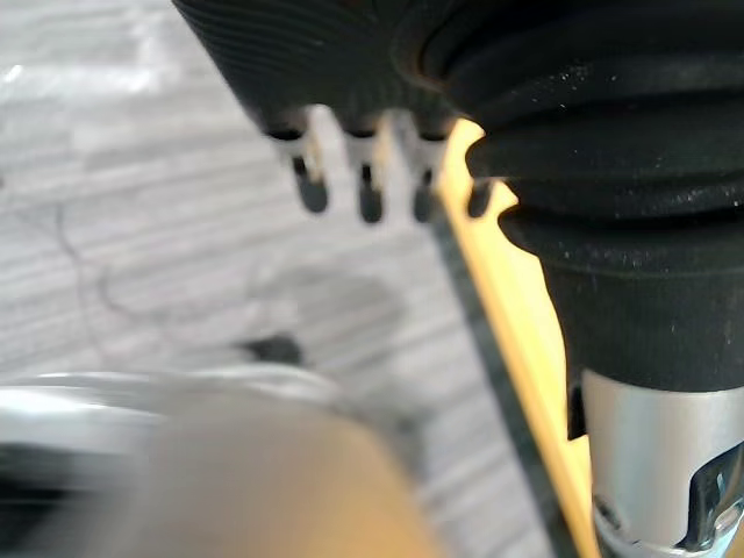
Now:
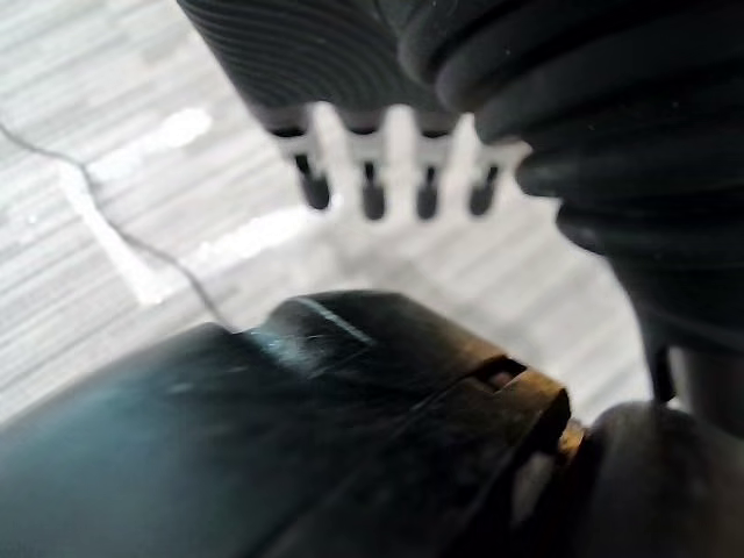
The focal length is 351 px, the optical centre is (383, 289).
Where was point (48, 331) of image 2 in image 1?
out of view
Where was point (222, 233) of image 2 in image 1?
[24, 55]
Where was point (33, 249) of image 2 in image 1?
out of view
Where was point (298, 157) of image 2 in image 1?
on the gripper
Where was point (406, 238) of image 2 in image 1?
[243, 140]
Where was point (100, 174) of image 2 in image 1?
out of view
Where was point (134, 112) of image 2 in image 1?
out of view
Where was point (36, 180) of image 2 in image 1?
out of view
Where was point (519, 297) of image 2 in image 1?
[340, 237]
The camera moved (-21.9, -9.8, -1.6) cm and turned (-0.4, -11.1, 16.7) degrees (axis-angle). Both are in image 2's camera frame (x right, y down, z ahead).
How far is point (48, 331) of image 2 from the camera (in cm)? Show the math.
In image 1: out of view, so can't triangulate
Depth ≈ 56.3 cm
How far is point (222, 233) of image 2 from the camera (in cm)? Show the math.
In image 1: (24, 55)
Lens distortion: too large to triangulate
Depth ≈ 62.3 cm
